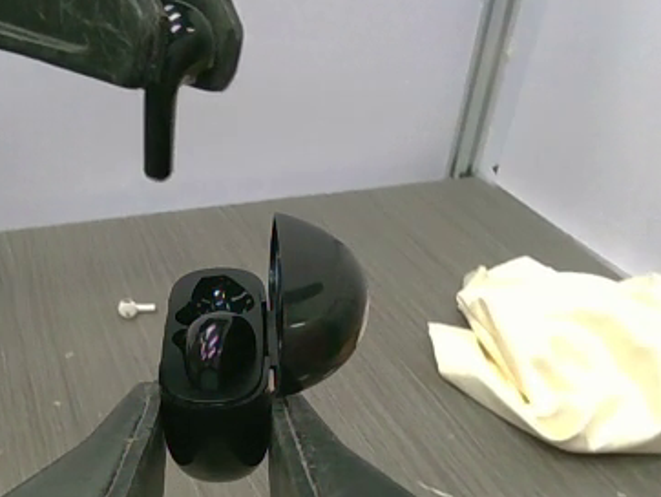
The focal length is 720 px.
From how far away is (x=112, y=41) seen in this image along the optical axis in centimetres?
12.6

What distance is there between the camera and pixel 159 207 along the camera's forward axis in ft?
2.689

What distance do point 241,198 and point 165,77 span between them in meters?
0.742

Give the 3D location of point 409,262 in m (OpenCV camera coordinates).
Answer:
(0.076, 0.015, 0.723)

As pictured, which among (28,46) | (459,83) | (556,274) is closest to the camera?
(28,46)

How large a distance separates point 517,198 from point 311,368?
2.625 ft

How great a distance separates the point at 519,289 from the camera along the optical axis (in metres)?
0.603

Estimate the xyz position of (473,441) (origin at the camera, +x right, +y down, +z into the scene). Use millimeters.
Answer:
(100, 136, 512)

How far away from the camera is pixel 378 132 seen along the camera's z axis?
35.64 inches

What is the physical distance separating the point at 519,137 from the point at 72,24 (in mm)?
827

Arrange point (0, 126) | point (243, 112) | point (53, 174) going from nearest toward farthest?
point (0, 126) < point (53, 174) < point (243, 112)

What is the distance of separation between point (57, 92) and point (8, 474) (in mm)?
421

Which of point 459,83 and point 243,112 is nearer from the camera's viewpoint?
point 243,112

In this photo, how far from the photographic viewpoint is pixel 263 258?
697 millimetres

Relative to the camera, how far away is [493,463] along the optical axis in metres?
0.494

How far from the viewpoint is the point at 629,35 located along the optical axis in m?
0.760

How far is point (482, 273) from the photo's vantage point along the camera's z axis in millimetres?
651

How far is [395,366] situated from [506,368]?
0.083 m

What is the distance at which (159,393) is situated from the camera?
126mm

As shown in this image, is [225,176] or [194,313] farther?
[225,176]

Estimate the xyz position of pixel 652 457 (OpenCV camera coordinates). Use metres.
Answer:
(0.222, 0.146, 0.520)

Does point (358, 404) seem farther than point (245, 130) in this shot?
No

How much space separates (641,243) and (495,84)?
0.889 feet
